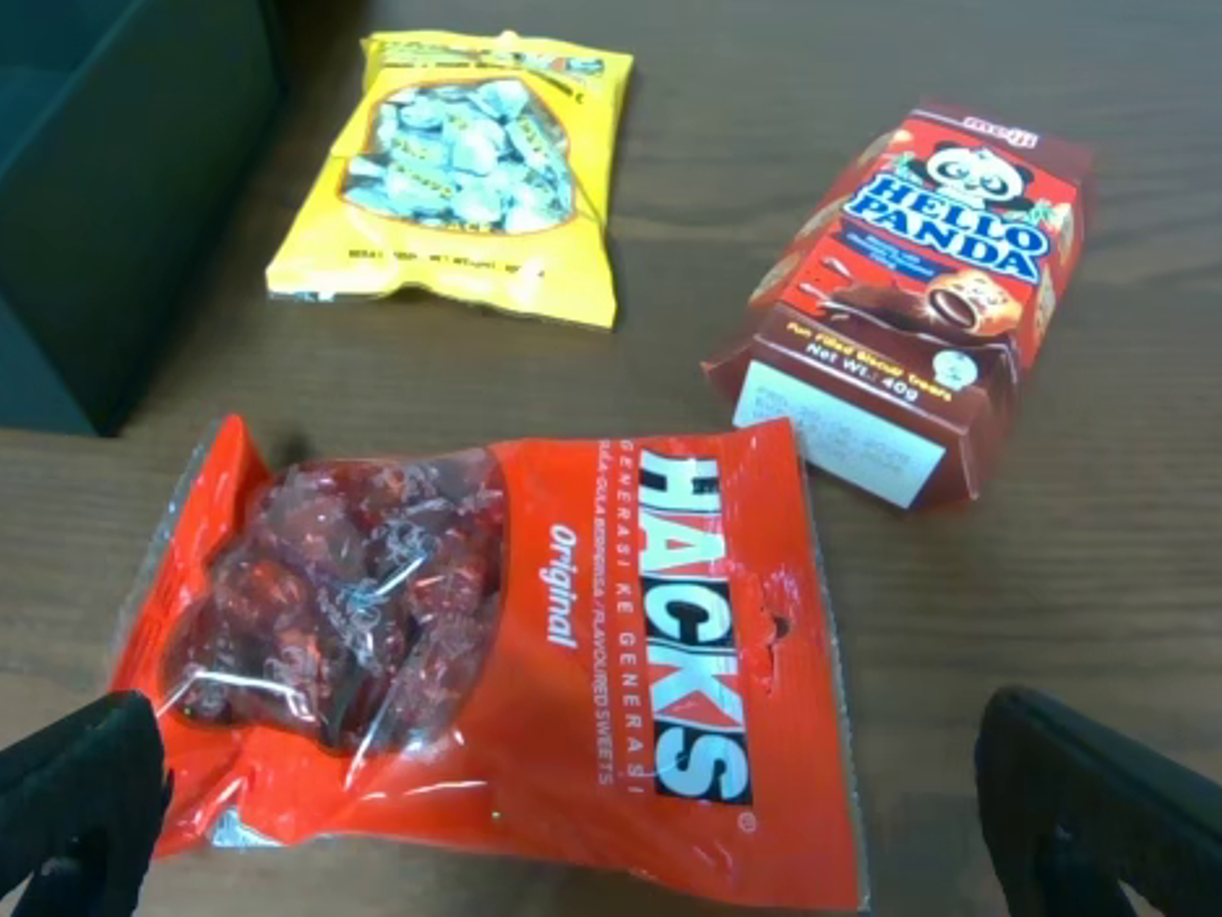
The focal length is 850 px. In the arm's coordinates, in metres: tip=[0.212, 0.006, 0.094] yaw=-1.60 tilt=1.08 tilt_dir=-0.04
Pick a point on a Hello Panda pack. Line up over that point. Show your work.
Hello Panda pack: pixel (910, 293)
Going straight down, the gripper lands at: (547, 908)
Gap right in the image: about 0.098 m
Gap up in the image: about 0.145 m
Image right, in the arm's axes = (cos(yaw), sin(yaw)) = (cos(-1.60), sin(-1.60)) = (-0.029, -1.000)
Image up, in the arm's axes = (-sin(yaw), cos(yaw)) = (1.000, -0.029)
Move = gap right * image right + gap up * image up = 0.098 * (-0.029, -1.000) + 0.145 * (1.000, -0.029) = (0.142, -0.102) m
Target = tip + move = (0.212, 0.006) + (0.142, -0.102) = (0.354, -0.096) m
Length of the move = sqrt(0.142^2 + (-0.102)^2) = 0.175 m
Already lined up (within 0.02 m)? 0.175 >= 0.02, so no
